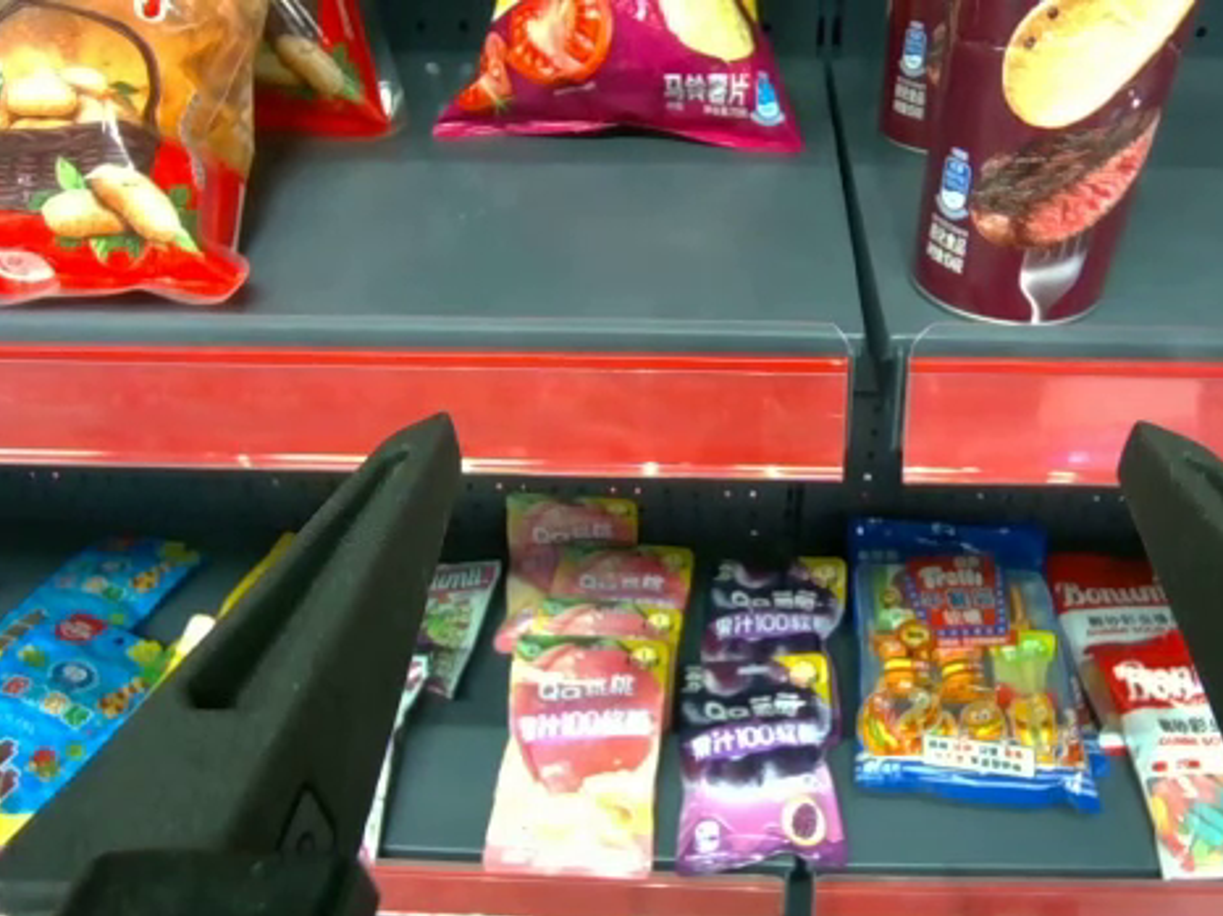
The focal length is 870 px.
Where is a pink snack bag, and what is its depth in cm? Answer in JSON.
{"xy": [594, 64], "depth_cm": 36.7}
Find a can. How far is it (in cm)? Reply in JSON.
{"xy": [1061, 64], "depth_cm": 23.2}
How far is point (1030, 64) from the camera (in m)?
0.235
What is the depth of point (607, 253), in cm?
31.7
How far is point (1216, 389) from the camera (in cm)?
27.1
